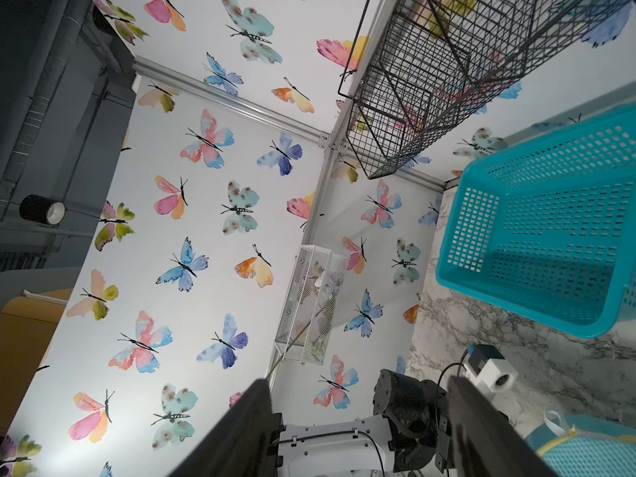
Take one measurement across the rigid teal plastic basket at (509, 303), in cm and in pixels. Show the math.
Physical size ≈ 25.8 cm
Opposite edges: (532, 319), (577, 124)
Size in pixels = √((577 - 532)² + (319 - 124)²) = 200 px
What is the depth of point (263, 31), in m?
0.520
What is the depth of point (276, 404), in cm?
79.7
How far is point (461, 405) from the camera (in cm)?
7.6
